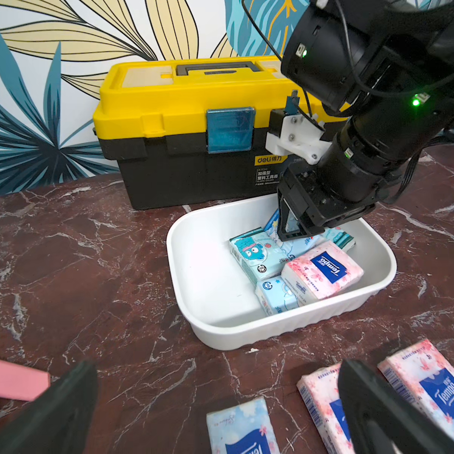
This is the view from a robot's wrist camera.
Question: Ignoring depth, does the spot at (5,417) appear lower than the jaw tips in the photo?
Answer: Yes.

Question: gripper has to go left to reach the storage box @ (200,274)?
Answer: Yes

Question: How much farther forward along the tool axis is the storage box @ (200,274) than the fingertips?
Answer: 21.5 centimeters in the pointing direction.

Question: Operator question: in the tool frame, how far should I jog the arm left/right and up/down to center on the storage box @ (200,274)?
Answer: Shift 2.2 centimeters to the left and 12.2 centimeters down.

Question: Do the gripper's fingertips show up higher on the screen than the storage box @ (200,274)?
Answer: No.

